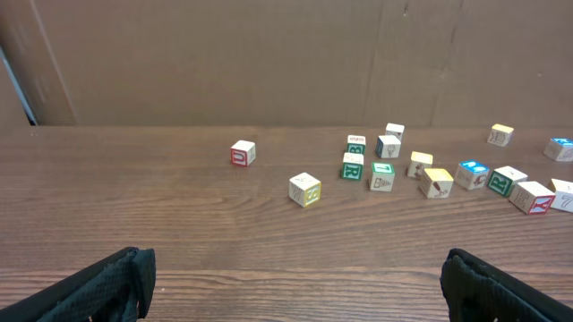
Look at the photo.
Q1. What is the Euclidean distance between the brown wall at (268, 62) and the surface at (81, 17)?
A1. The brown wall at (268, 62) and the surface at (81, 17) are 37.1 centimetres apart.

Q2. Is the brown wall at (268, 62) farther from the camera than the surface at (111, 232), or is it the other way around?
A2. Between the brown wall at (268, 62) and the surface at (111, 232), the greater distance from the camera belongs to the brown wall at (268, 62).

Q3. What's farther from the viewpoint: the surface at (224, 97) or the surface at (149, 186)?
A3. Of the surface at (224, 97) and the surface at (149, 186), the camera is farther from the surface at (224, 97).

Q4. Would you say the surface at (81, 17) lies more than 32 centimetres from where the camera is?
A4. Yes

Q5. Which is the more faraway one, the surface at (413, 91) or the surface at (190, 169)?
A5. Of the surface at (413, 91) and the surface at (190, 169), the more distant from the viewpoint is the surface at (413, 91).

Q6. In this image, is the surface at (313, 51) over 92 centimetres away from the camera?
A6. No

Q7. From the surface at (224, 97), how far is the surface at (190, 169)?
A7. The estimated distance from the surface at (190, 169) to the surface at (224, 97) is 21.5 centimetres.

